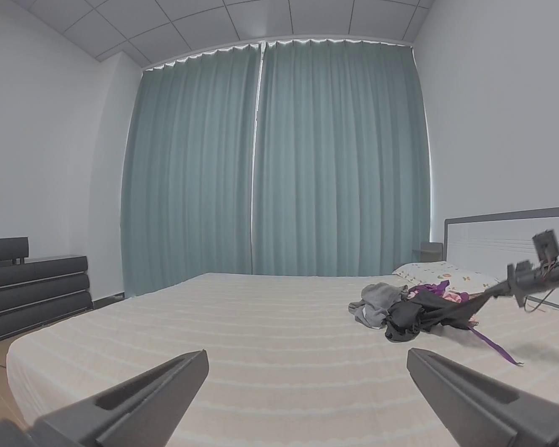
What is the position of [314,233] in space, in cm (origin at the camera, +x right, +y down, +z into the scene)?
(31.1, 8.7, 194.6)

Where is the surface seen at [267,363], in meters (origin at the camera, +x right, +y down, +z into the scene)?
(-0.036, 0.338, 0.465)

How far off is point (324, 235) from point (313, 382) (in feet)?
5.250

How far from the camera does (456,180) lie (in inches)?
53.24

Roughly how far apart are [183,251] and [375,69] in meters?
2.768

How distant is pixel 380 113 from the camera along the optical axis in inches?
74.81

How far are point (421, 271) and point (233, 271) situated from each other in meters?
1.619

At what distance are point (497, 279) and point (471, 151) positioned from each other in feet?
2.956

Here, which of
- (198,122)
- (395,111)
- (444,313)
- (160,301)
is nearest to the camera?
(444,313)

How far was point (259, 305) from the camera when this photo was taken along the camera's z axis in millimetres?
908

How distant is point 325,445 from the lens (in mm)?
220

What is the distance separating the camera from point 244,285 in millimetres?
1298

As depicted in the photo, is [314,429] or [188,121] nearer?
[314,429]

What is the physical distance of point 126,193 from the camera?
230.6 cm

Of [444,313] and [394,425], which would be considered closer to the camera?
[394,425]

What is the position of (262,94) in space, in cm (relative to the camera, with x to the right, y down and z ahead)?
(-20.3, -132.4, 210.1)

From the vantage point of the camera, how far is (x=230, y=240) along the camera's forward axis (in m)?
2.074

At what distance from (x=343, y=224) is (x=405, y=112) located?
52.24 inches

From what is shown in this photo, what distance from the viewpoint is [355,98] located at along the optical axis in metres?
1.946

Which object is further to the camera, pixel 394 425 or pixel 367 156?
pixel 367 156

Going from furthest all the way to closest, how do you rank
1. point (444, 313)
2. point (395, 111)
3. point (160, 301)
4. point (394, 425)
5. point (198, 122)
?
1. point (198, 122)
2. point (395, 111)
3. point (160, 301)
4. point (444, 313)
5. point (394, 425)

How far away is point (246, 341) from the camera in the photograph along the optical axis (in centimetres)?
57.9

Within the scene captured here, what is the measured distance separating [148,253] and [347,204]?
215.4 cm
